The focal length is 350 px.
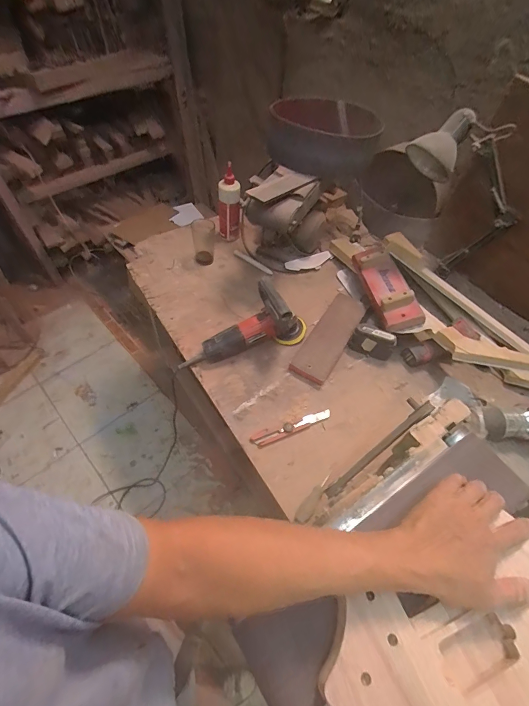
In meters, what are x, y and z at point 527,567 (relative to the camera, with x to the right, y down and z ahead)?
(0.285, 0.232, 0.374)

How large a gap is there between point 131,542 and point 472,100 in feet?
3.992

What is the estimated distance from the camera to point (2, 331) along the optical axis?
163.9 centimetres

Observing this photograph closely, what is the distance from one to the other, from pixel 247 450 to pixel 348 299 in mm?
506

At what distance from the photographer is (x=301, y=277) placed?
1041 mm

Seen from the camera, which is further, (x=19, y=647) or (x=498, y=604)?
(x=498, y=604)

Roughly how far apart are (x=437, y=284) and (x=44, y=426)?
1561mm

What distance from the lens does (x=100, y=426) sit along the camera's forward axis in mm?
1469

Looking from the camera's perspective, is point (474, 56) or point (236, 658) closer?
point (474, 56)

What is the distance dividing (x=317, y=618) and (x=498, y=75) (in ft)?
3.963

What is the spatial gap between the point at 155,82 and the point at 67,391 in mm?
1449

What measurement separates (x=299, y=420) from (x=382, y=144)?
3.276 ft

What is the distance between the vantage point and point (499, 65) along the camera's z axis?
843 millimetres

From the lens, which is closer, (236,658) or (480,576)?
(480,576)

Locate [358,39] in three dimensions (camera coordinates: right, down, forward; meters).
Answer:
(0.307, -1.020, 1.126)

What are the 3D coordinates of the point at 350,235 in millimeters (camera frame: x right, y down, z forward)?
(296, -406, 1193)

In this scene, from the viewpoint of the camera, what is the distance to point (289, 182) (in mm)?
852

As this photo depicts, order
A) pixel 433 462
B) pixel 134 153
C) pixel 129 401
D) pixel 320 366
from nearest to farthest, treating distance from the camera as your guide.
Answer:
1. pixel 433 462
2. pixel 320 366
3. pixel 129 401
4. pixel 134 153

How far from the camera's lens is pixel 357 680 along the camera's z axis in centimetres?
31.5

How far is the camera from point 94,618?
0.244 meters

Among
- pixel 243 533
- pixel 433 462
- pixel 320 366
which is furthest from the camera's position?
pixel 320 366

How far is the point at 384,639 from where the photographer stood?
332 mm

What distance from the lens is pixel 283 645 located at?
359mm
